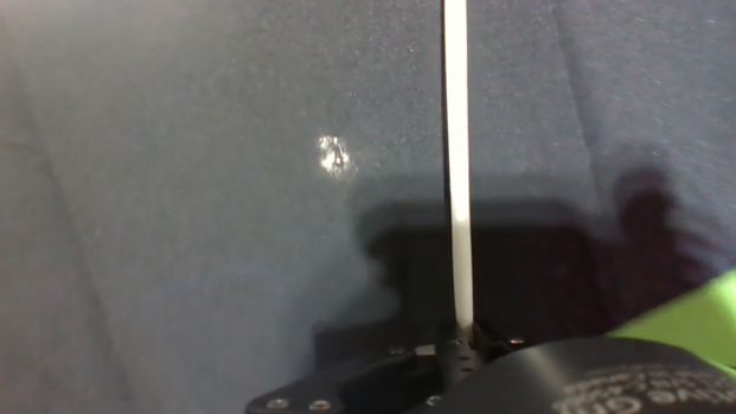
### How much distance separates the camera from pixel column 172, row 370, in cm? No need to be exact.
Relative to the camera, pixel column 172, row 370 sits at a depth of 24 centimeters.

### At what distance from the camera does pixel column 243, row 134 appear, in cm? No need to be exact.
The estimated depth of pixel column 243, row 134 from the camera is 23 centimeters.

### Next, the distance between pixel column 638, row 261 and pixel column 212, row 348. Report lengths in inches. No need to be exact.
The estimated distance from pixel column 212, row 348 to pixel column 638, row 261 is 8 inches.

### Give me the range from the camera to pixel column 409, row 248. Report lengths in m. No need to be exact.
The estimated depth of pixel column 409, row 248 from the camera is 0.24 meters.

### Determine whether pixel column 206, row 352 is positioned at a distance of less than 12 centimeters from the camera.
No.

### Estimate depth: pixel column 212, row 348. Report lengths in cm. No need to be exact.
The distance between the lens and pixel column 212, row 348 is 24 centimeters.

